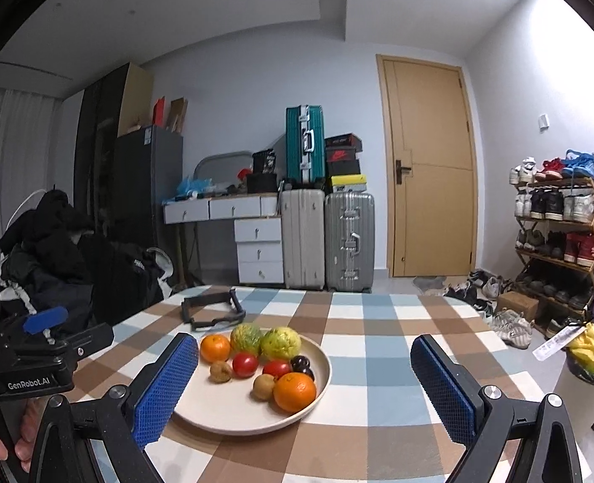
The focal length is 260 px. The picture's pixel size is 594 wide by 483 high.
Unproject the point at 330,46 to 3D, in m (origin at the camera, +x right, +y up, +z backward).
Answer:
(0.308, 1.968, -2.043)

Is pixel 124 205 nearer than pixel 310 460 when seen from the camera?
No

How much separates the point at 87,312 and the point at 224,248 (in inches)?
73.99

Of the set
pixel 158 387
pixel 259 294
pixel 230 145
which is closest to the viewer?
pixel 158 387

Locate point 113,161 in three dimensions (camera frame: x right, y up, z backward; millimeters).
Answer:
(-1717, 797, -1908)

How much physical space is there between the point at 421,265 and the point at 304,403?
2319 millimetres

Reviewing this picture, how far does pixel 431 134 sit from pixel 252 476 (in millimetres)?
2586

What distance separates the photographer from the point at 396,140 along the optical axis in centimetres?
209.3

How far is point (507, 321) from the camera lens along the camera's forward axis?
940 mm

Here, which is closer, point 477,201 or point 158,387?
point 158,387

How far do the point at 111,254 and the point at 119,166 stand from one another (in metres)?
1.728

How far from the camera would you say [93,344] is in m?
0.128

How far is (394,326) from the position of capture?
0.398m

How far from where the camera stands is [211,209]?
1.865 m

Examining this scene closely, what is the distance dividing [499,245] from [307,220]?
1.713 meters

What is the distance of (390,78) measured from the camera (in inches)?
79.18

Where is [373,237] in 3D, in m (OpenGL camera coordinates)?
(0.529, 0.031, -1.741)

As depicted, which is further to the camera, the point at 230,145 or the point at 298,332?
the point at 230,145

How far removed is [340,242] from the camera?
1.757 metres

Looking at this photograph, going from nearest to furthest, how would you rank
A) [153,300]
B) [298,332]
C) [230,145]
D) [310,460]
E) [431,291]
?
[310,460] < [298,332] < [153,300] < [431,291] < [230,145]

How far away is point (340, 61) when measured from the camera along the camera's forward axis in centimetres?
205.2

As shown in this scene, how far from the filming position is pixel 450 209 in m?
2.103

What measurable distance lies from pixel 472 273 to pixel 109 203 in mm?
3505
